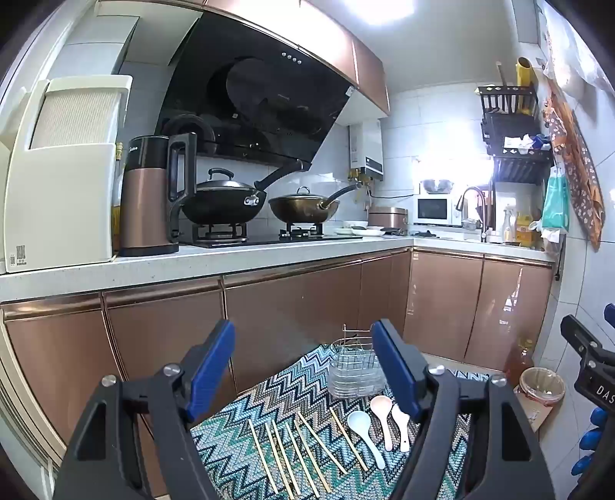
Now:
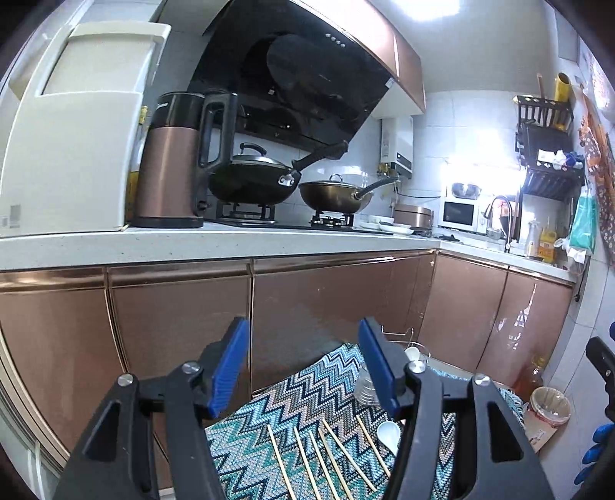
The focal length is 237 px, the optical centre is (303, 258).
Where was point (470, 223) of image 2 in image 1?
[445, 217]
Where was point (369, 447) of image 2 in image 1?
[341, 435]
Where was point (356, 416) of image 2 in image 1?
[330, 408]
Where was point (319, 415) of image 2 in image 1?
[295, 409]
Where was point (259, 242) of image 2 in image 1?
[226, 261]
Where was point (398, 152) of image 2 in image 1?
[367, 156]
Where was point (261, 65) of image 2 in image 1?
[223, 91]
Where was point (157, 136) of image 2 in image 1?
[131, 178]
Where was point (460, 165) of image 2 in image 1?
[430, 161]
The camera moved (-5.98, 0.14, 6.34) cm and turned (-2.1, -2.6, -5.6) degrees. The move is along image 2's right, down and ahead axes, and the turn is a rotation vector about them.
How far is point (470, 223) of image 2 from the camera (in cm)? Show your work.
Match in image 1: (445, 217)
Lens distortion: too large to triangulate
Estimated depth ≈ 143.4 cm
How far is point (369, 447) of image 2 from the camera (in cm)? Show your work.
Match in image 1: (341, 435)
Lens distortion: too large to triangulate
Estimated depth ≈ 31.4 cm
